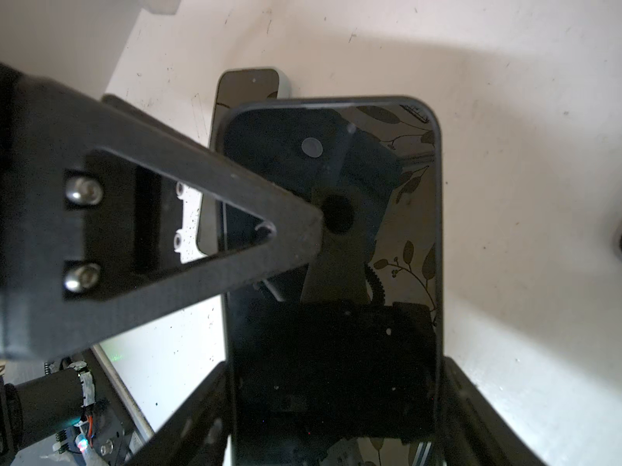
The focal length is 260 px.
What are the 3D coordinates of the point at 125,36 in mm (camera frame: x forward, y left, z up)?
(343, 229, 231)

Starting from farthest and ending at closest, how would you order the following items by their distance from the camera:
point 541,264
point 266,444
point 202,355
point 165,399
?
point 165,399 → point 202,355 → point 541,264 → point 266,444

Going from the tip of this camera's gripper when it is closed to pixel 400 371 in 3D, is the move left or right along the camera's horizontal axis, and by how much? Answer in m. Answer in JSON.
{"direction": "right", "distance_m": 0.024}

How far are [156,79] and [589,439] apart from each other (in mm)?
430

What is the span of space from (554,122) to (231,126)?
145 millimetres

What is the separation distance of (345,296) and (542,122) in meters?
0.125

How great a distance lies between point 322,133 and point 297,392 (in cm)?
8.3

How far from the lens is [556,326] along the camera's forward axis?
114mm

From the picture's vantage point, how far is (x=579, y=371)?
0.109 meters

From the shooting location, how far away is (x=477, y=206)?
0.428 ft

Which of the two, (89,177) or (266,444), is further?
(266,444)

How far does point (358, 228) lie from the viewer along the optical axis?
3.43 inches

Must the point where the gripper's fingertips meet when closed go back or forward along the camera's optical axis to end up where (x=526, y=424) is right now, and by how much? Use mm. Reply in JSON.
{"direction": "forward", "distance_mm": 25}

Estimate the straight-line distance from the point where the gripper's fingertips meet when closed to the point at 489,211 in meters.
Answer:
0.108

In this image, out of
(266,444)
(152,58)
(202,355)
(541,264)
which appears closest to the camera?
(266,444)

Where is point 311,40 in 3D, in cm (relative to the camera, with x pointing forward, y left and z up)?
(19.0, -0.1, 13.3)

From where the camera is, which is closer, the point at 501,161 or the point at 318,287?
the point at 318,287

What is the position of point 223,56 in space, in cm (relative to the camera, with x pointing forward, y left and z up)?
(24.3, 7.8, 15.2)

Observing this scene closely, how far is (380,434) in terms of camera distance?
9.0 cm

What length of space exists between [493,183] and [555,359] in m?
0.083

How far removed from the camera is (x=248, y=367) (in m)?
0.093

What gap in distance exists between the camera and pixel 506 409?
124mm

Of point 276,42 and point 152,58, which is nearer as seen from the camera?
point 276,42

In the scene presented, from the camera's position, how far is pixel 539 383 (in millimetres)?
117

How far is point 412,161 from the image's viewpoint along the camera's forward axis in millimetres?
83

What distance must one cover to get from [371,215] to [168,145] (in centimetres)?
6.2

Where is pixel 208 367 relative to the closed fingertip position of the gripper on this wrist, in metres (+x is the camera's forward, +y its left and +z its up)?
(0.155, 0.100, -0.066)
